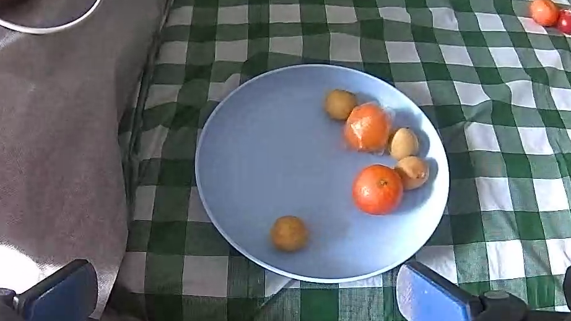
the pale blue plate span across: 0.20 m
d(the small round red fruit at (567, 24), the pale blue plate at (271, 155)): 0.41 m
